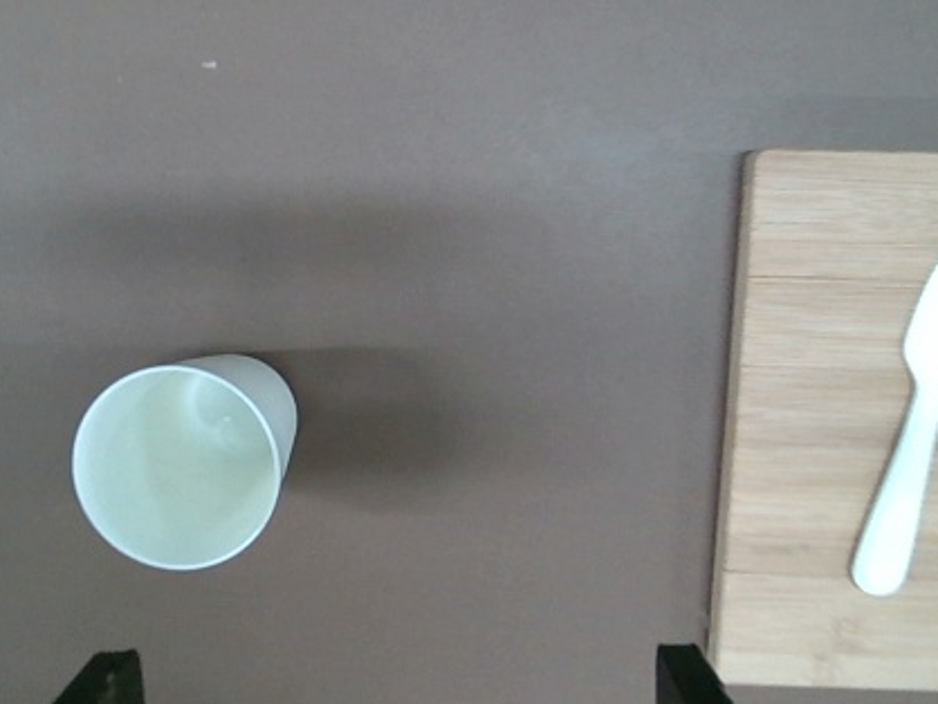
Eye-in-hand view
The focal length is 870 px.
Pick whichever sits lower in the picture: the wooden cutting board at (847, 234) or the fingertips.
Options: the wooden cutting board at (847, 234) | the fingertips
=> the fingertips
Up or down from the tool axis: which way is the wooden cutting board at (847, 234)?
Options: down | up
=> up
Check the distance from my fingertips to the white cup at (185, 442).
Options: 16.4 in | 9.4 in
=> 9.4 in
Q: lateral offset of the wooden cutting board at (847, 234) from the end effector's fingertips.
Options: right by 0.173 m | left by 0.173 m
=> right by 0.173 m
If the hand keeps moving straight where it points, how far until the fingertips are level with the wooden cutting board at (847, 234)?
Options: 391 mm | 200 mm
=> 200 mm
